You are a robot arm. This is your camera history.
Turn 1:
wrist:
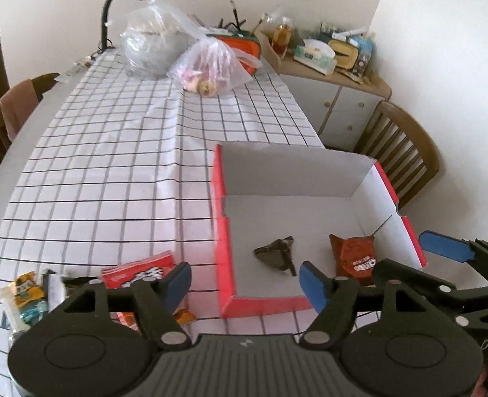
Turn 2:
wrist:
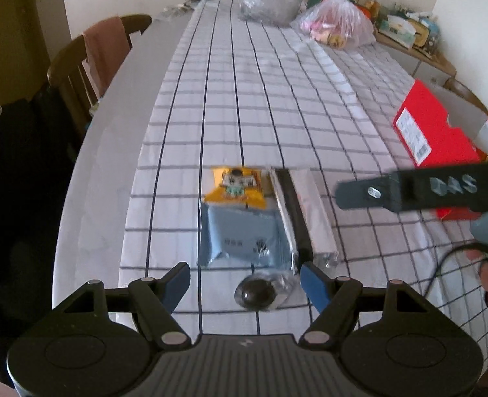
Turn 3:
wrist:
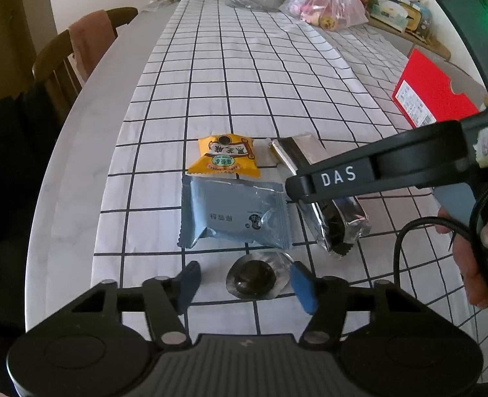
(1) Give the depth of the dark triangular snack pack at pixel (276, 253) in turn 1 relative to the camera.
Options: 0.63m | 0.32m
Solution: 0.32m
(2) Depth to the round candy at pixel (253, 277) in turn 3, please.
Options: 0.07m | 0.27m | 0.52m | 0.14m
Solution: 0.14m
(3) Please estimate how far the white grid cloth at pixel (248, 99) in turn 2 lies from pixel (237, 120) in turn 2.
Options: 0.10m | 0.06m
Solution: 0.06m
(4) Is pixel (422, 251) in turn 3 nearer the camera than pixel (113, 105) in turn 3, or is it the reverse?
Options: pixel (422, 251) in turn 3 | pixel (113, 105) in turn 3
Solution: pixel (422, 251) in turn 3
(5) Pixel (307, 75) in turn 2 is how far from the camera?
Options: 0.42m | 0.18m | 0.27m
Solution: 0.42m
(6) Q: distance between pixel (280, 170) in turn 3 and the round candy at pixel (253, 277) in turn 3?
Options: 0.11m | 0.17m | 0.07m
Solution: 0.11m
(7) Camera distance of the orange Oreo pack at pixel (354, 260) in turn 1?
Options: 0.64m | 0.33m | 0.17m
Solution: 0.33m
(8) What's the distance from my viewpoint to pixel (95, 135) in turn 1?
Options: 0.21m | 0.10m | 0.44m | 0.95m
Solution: 0.44m
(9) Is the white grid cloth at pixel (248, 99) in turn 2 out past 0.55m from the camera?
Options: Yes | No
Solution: No
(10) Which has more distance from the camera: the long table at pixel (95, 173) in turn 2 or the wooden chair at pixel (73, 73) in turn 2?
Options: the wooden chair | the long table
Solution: the wooden chair
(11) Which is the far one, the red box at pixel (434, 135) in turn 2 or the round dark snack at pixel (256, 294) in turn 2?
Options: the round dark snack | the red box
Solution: the red box
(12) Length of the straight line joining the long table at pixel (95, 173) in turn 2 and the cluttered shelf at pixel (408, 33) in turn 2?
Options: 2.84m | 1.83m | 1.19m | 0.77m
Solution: 1.19m
